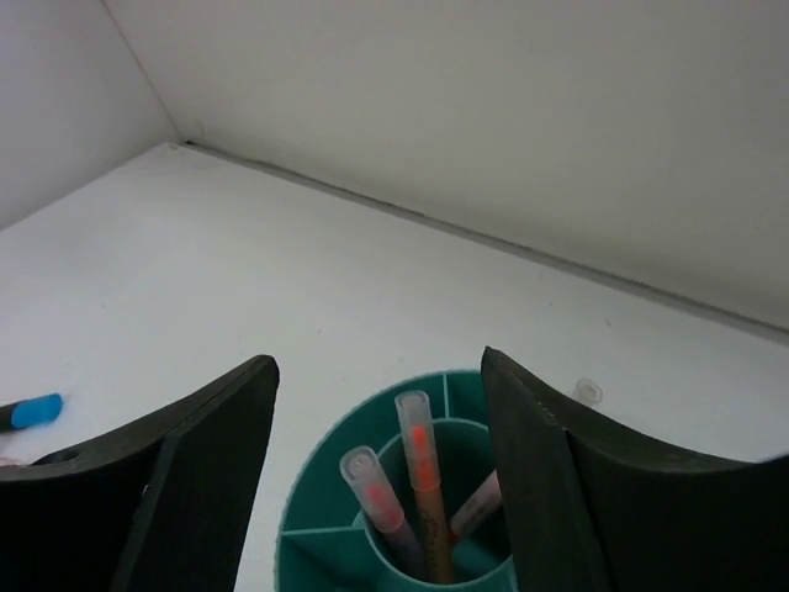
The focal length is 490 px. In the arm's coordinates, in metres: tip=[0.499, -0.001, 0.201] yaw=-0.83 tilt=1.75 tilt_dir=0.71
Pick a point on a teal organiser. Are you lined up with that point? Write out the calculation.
Teal organiser: at (329, 549)
Spot straight below the gripper: (412, 467)
Error right in the picture ~ -0.041 m
Error up in the picture ~ -0.012 m
Picture right, in the arm's axes = (cos(yaw), sin(yaw)) = (cos(-0.83), sin(-0.83)) = (0.675, -0.738)
Picture up, in the arm's axes = (-sin(yaw), cos(yaw)) = (0.738, 0.675)
Move = error right * picture right + error up * picture up = -0.041 * (0.675, -0.738) + (-0.012) * (0.738, 0.675) = (-0.037, 0.022) m
New position = tip + move = (0.499, -0.001) + (-0.037, 0.022) = (0.462, 0.021) m
Length of the move = sqrt((-0.037)**2 + 0.022**2) = 0.043 m
Lined up (within 0.02 m)? 0.043 >= 0.02, so no
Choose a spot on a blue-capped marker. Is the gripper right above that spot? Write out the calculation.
Blue-capped marker: at (42, 410)
Spot straight below the gripper: (412, 467)
Error right in the picture ~ -0.336 m
Error up in the picture ~ 0.158 m
Picture right, in the arm's axes = (cos(yaw), sin(yaw)) = (cos(-0.83), sin(-0.83)) = (0.675, -0.738)
Picture up, in the arm's axes = (-sin(yaw), cos(yaw)) = (0.738, 0.675)
Move = error right * picture right + error up * picture up = -0.336 * (0.675, -0.738) + 0.158 * (0.738, 0.675) = (-0.110, 0.355) m
New position = tip + move = (0.499, -0.001) + (-0.110, 0.355) = (0.389, 0.354) m
Length of the move = sqrt((-0.110)**2 + 0.355**2) = 0.372 m
Lined up (within 0.02 m)? 0.372 >= 0.02, so no
